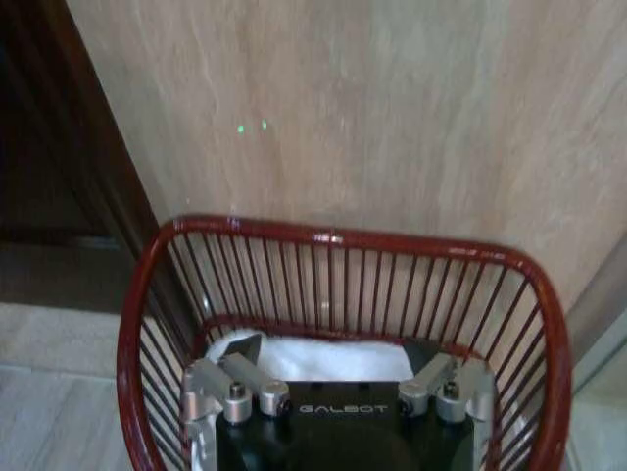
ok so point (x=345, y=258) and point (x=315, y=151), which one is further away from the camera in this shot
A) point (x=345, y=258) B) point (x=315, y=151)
A) point (x=345, y=258)
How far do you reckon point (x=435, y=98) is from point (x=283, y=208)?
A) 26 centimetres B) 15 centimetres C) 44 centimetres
B) 15 centimetres
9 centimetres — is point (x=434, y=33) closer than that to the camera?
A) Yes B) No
B) No
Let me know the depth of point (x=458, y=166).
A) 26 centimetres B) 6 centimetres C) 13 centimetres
A) 26 centimetres
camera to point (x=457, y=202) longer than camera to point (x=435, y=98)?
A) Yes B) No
A) Yes
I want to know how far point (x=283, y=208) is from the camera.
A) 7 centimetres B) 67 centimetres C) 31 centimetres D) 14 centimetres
C) 31 centimetres
